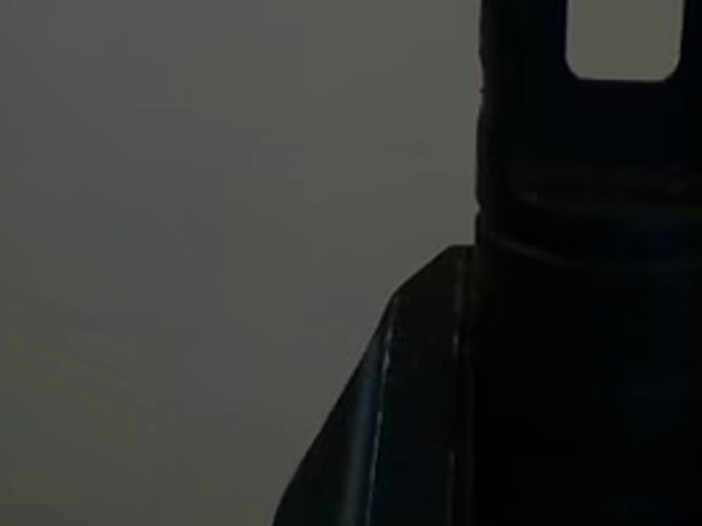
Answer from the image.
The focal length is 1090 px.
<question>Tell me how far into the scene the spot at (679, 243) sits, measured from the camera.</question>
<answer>7.5cm</answer>
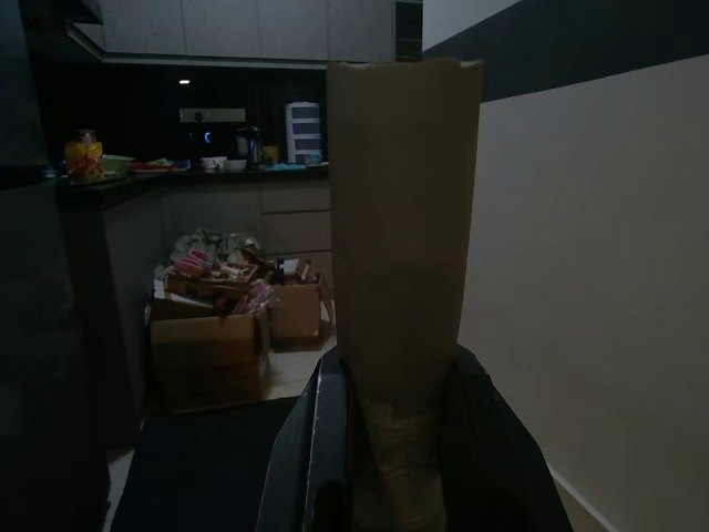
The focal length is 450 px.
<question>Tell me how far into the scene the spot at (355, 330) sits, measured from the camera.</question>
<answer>8.1cm</answer>
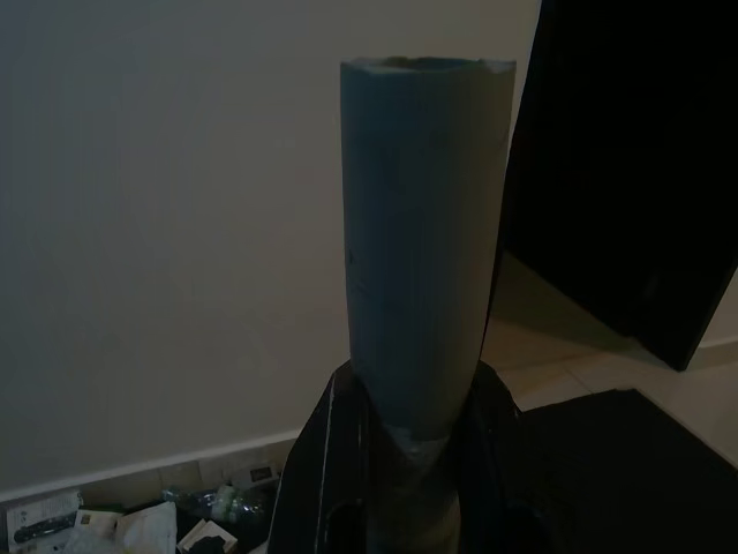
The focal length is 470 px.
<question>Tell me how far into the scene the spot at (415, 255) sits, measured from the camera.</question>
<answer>6.4cm</answer>
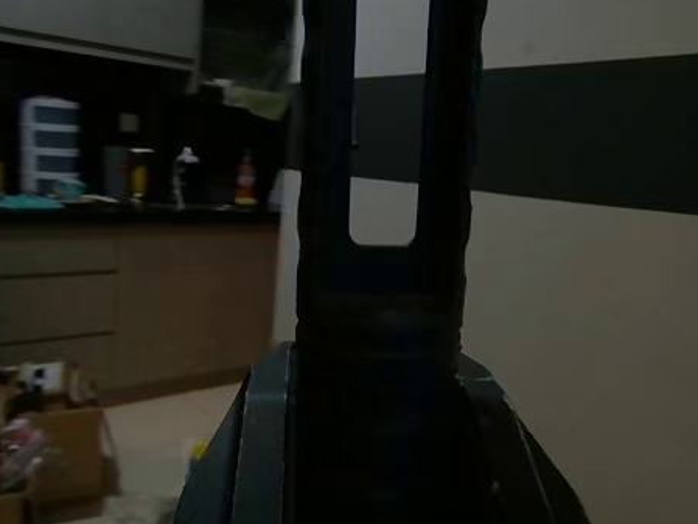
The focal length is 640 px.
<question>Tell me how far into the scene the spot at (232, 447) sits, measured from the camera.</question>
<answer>7.5cm</answer>
